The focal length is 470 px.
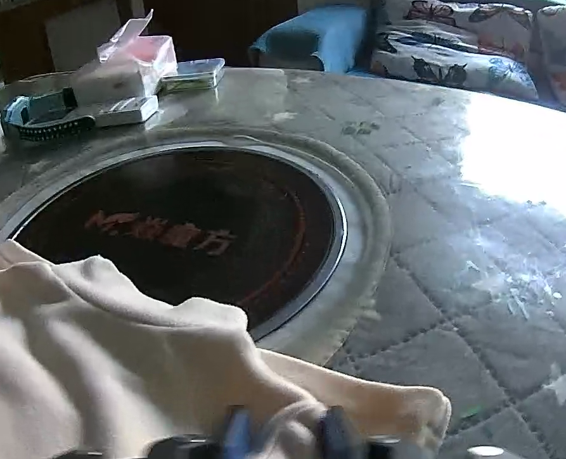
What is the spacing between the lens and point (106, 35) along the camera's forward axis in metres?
2.406

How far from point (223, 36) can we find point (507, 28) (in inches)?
57.68

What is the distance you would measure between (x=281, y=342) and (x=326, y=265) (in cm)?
6.3

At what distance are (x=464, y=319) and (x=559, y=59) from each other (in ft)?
5.798

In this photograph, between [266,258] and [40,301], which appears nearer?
[40,301]

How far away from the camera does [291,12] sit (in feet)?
7.085

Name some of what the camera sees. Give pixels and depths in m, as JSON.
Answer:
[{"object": "small dark gadget", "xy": [44, 118], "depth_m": 0.489}, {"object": "remote", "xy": [126, 111], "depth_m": 0.448}]

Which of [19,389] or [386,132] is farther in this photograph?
[386,132]

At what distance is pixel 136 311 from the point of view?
187mm

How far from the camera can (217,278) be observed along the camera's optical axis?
0.847ft

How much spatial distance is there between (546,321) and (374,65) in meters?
1.529

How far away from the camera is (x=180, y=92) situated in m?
0.533

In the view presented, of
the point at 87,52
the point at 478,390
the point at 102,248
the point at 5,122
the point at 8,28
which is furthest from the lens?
the point at 87,52

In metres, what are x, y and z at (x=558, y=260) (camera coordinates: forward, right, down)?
(0.252, 0.166, 0.013)

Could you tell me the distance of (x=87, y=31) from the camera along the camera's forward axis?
236.2 centimetres

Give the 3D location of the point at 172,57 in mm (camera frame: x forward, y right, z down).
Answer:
(561, -137, -222)

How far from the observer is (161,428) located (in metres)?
0.150

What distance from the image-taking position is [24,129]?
446 millimetres
